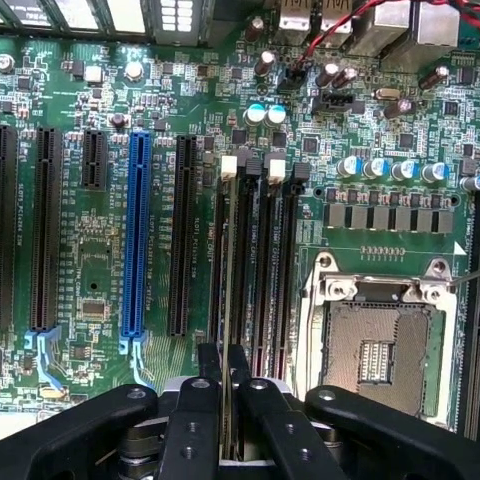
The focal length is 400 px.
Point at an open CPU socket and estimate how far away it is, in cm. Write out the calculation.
Pixel: (376, 345)
Edge pixels: (299, 317), (454, 344)
Size in the image = sqrt((454 - 299)^2 + (344 - 317)^2) = 157 px
True size ≈ 7.8 cm
Depth = focal length * true size / size in the image = 400 * 7.8 / 157 = 19.9 cm
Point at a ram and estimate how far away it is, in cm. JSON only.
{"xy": [224, 299], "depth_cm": 18.3}
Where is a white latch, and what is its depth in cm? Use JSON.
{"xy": [228, 166], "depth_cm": 16.4}
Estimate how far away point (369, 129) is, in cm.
18.4
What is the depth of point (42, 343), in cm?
17.0
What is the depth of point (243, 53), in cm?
18.1
